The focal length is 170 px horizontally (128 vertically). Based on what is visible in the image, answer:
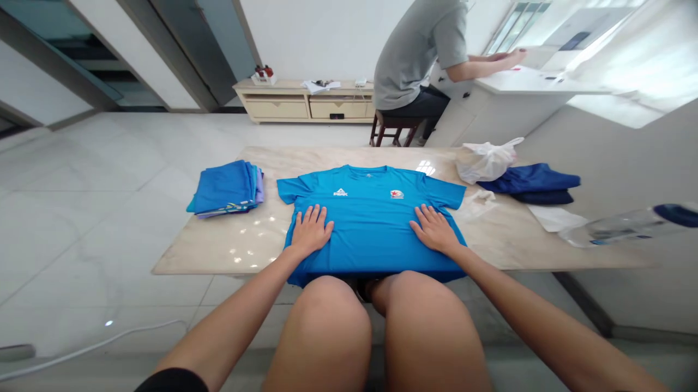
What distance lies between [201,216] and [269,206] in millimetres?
193

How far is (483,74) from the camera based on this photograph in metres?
0.799

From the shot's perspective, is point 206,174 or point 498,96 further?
point 498,96

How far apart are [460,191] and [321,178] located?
1.690 feet

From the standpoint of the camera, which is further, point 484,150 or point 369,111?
point 369,111

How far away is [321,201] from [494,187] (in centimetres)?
63.0

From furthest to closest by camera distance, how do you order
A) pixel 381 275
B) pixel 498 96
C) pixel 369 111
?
pixel 369 111 → pixel 498 96 → pixel 381 275

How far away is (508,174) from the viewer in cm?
62.4

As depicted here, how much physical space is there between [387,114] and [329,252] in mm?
1109

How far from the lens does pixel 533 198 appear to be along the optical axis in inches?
23.57

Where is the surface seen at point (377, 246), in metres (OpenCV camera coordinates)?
(0.085, 0.180, 0.465)

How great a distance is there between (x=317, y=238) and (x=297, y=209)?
15.5cm

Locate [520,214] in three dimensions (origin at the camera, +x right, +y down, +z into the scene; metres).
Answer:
(0.583, 0.080, 0.568)

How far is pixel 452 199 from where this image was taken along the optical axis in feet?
1.925

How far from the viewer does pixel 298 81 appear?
1.571 metres

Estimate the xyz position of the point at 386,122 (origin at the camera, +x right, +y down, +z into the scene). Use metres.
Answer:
(0.267, -0.648, 1.118)

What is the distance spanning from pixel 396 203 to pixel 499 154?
0.411 meters

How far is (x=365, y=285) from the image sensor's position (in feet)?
1.885

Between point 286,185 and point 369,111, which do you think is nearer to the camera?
point 286,185

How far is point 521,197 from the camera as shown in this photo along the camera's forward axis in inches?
24.04

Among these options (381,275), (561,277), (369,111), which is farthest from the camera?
(369,111)

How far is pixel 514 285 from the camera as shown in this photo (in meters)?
0.286

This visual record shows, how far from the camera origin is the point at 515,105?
740 mm
